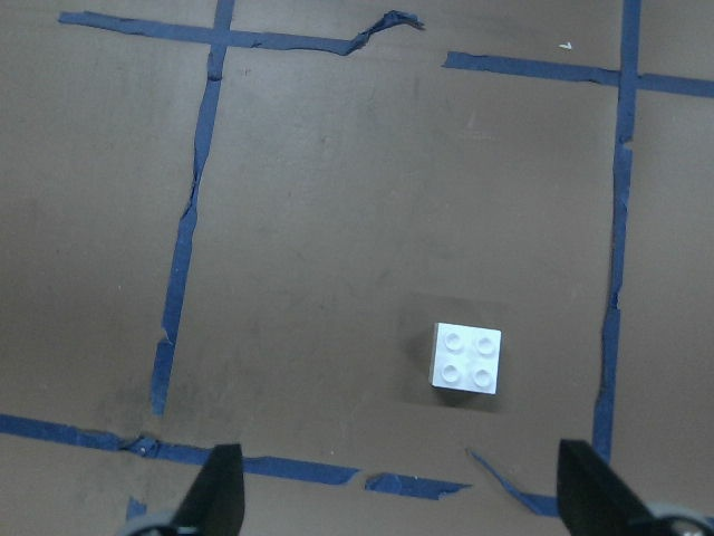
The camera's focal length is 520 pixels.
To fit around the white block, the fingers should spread 3 cm.
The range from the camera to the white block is 26 cm.
